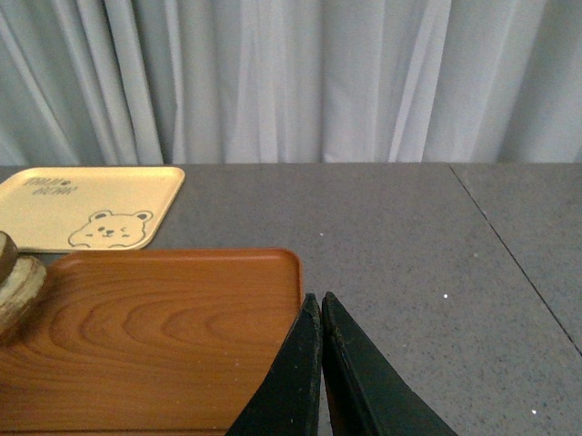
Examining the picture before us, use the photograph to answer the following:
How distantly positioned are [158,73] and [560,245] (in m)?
0.65

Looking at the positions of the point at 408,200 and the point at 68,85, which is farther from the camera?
the point at 68,85

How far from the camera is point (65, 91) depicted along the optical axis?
2.033 ft

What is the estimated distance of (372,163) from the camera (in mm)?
673

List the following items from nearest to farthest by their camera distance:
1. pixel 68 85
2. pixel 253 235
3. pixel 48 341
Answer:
1. pixel 48 341
2. pixel 253 235
3. pixel 68 85

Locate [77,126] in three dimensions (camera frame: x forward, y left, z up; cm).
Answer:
(66.0, 39.2, 17.6)

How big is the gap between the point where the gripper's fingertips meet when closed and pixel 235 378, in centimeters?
25.9

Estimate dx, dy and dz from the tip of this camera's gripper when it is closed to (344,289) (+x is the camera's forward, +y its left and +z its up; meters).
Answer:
(0.312, -0.052, -0.054)

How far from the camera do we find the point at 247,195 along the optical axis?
0.58 meters

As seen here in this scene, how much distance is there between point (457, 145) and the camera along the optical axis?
2.105 feet

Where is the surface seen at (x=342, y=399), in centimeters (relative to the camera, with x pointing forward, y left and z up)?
(7.5, -1.1, -3.7)

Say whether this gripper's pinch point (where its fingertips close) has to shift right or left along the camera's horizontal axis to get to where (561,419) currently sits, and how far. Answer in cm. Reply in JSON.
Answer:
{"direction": "right", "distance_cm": 21.2}

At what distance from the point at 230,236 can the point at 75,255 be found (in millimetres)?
195

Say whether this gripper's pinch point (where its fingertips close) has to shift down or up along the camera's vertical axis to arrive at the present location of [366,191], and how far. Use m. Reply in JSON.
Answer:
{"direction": "up", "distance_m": 0.073}

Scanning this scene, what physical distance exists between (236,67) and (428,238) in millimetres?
383

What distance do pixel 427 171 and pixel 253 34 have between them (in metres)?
0.37

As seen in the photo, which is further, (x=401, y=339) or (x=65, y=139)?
(x=65, y=139)

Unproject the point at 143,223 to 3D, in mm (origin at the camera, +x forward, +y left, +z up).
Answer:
(522, 214, -2)

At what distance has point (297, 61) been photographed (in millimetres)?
580

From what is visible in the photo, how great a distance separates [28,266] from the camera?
359mm

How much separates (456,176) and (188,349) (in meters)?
0.52

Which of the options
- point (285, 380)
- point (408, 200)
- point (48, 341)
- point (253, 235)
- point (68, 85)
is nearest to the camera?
point (285, 380)

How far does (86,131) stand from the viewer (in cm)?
66.2

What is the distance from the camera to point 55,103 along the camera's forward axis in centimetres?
62.7

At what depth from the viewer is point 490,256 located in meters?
0.46

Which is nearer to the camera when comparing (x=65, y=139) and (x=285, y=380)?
(x=285, y=380)

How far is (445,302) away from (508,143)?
439 millimetres
